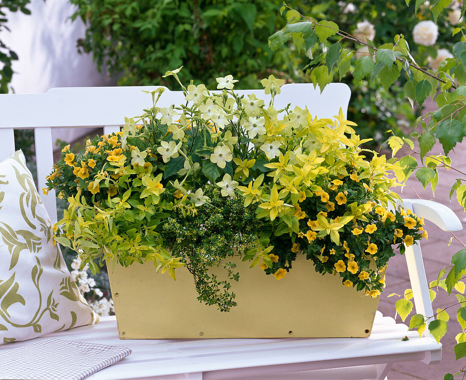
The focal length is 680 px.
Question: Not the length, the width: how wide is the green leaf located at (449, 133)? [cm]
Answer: Something like 4.9cm.

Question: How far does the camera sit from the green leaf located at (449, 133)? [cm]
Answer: That's 121.1cm.

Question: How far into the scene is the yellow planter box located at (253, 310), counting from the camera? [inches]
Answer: Somewhere near 59.8in.

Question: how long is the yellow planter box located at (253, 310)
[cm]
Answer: Around 58.4cm long.

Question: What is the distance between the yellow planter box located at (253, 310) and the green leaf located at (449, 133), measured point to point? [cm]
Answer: About 58.8cm.

